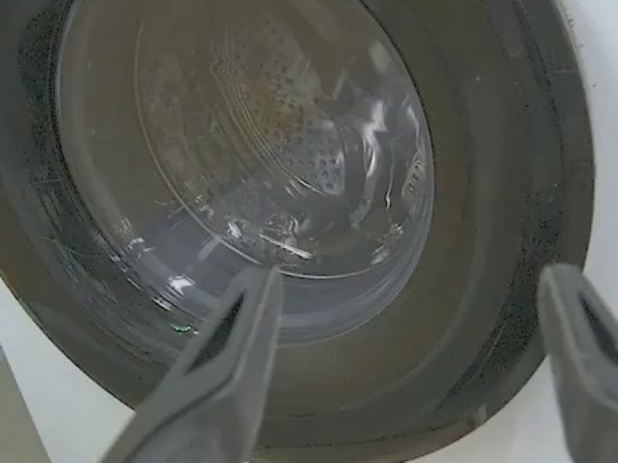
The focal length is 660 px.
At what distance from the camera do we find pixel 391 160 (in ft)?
1.534

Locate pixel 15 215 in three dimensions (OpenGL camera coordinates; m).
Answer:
(-0.231, 0.012, -0.549)

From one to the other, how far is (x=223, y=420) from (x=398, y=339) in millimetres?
376

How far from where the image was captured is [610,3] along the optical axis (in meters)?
0.332

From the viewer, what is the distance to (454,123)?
0.369 metres

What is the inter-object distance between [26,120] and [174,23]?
0.141 meters

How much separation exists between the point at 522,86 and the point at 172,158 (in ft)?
1.024

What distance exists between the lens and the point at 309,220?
0.520m

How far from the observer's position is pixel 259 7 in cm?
45.0

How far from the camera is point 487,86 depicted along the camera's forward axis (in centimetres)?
34.2

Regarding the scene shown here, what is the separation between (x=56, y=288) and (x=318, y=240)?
220mm

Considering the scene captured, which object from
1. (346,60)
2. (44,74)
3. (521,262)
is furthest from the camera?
(44,74)

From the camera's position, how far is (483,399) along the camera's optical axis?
0.417 metres

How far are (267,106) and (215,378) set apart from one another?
42.2 centimetres

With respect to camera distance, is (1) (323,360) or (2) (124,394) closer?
(1) (323,360)

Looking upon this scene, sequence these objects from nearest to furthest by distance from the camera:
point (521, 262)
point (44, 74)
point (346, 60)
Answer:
point (521, 262) → point (346, 60) → point (44, 74)

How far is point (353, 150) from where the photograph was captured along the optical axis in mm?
480

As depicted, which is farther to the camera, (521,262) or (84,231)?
(84,231)

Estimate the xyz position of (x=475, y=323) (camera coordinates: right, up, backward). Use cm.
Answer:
(10.5, -5.8, -40.6)

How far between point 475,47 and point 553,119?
0.183 ft

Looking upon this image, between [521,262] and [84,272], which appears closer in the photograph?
[521,262]

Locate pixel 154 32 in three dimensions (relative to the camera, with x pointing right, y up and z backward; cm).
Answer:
(-11.1, 14.4, -49.4)

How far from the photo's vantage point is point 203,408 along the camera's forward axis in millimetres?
84
